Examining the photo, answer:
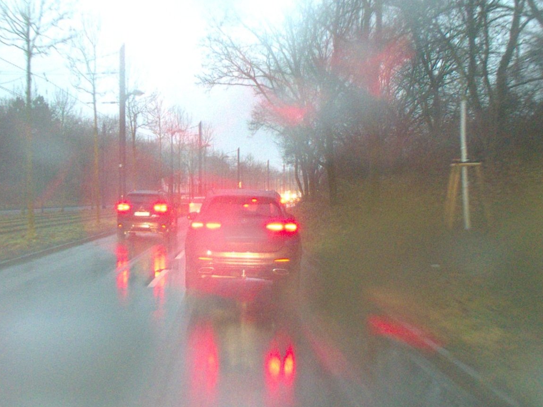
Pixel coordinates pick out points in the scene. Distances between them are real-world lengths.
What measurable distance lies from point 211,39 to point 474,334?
97.8 ft

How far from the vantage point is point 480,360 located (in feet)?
21.7

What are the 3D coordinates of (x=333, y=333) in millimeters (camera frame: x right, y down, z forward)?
(900, 1812, 11144)

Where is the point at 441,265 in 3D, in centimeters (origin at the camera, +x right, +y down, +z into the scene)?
(283, 98, 1286)

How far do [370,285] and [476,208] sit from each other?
4988 millimetres

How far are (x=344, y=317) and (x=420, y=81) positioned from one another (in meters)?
31.2

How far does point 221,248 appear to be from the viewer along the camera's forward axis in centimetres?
1124

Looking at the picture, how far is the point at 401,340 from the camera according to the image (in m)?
8.45

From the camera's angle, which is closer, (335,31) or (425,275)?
(425,275)

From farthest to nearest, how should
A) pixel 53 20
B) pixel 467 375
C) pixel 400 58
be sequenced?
pixel 53 20, pixel 400 58, pixel 467 375

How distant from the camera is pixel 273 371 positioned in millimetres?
11028

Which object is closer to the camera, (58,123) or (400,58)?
(400,58)

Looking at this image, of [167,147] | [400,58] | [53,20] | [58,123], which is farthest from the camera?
[58,123]

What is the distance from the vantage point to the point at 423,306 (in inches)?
372

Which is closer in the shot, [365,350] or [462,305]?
[462,305]

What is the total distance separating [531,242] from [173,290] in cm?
563

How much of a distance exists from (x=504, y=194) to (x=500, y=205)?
0.51m

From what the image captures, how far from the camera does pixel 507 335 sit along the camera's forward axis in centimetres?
719

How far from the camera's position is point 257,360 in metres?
11.1

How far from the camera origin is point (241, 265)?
11232 millimetres

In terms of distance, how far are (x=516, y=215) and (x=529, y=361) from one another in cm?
819

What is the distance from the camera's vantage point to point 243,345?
11.1m

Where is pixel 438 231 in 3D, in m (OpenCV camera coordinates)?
(3.12, 0.50, 14.44)
